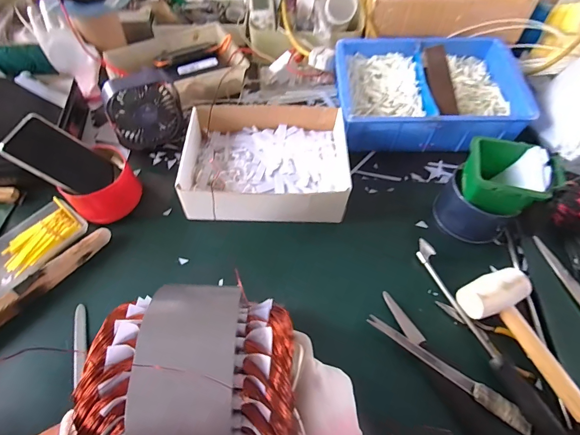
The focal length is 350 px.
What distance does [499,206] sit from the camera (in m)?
0.472

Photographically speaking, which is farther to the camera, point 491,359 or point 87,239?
point 87,239

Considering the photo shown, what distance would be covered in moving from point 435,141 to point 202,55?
0.466m

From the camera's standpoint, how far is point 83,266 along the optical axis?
488 millimetres

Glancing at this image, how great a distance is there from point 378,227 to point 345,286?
0.109m

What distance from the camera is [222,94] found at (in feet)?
2.222

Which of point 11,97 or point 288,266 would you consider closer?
point 288,266

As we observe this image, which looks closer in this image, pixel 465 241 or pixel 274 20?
pixel 465 241

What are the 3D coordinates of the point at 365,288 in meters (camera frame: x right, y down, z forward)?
(0.100, 0.096, 0.484)

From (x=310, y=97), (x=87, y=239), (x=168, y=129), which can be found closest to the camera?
(x=87, y=239)

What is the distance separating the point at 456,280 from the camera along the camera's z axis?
0.494m

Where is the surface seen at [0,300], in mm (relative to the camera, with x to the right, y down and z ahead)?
(-374, 107, 427)

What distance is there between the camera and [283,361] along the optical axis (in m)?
0.265

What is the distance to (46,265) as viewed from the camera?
45.8 cm

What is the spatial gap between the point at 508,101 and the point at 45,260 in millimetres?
767

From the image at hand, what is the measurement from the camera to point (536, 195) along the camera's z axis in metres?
0.442

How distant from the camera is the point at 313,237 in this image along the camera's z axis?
20.19 inches

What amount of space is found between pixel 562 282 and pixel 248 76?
64.4cm

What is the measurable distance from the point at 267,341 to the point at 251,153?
1.195 feet

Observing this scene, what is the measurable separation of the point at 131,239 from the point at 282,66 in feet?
1.405

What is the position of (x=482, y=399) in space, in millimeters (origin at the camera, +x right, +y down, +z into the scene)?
(214, 205, 411)

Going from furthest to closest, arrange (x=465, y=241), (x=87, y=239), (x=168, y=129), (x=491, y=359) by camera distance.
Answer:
(x=168, y=129), (x=465, y=241), (x=87, y=239), (x=491, y=359)

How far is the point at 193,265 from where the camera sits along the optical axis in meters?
0.498
